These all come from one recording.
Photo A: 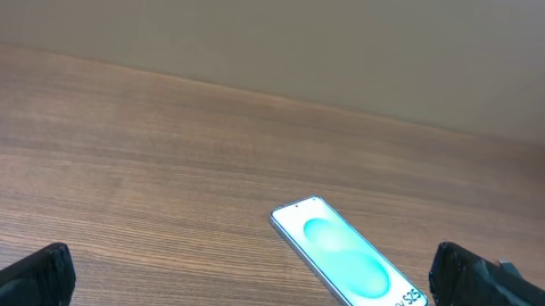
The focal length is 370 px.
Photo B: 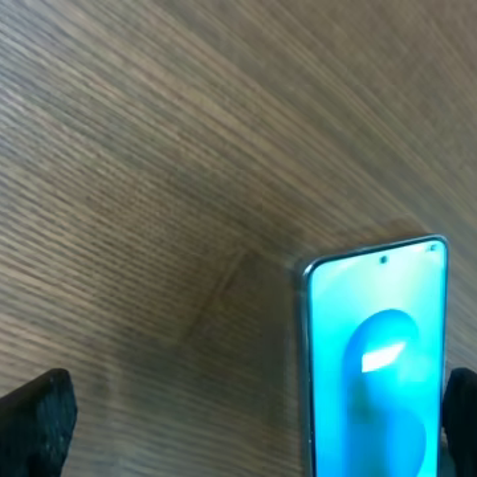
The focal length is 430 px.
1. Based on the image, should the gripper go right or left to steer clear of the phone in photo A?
Left.
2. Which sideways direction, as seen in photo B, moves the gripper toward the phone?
Right.
